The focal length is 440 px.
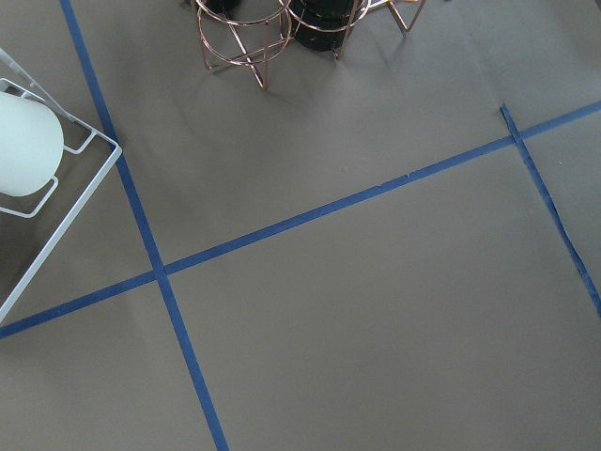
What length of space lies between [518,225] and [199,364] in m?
0.349

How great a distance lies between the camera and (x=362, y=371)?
1.357 feet

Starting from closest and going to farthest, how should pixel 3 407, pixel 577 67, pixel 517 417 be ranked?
pixel 3 407
pixel 517 417
pixel 577 67

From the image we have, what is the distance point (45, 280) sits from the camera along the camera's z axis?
0.399m

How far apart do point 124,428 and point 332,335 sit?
203 millimetres

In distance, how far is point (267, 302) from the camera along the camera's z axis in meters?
0.416

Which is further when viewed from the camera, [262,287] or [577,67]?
[577,67]

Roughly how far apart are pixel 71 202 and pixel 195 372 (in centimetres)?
19.7

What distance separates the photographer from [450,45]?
0.486 metres

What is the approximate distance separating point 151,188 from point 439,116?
1.008 ft

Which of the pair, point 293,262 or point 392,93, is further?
point 392,93

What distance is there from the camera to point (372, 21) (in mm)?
481

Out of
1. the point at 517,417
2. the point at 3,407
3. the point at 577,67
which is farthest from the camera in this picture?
the point at 577,67

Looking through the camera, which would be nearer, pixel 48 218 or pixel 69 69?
pixel 48 218

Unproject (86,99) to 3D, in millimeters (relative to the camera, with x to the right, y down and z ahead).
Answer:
(-212, -128, 432)

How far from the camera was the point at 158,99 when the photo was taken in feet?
1.443

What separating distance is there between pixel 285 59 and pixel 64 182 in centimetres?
25.3

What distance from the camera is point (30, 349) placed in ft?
1.270

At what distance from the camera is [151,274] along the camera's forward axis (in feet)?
1.343

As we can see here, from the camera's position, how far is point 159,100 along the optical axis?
1.443 feet

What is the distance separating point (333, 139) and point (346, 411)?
0.266 metres

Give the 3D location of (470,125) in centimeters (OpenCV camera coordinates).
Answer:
(18.2, -11.1, 47.1)

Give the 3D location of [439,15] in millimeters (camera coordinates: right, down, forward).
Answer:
(156, -239, 491)
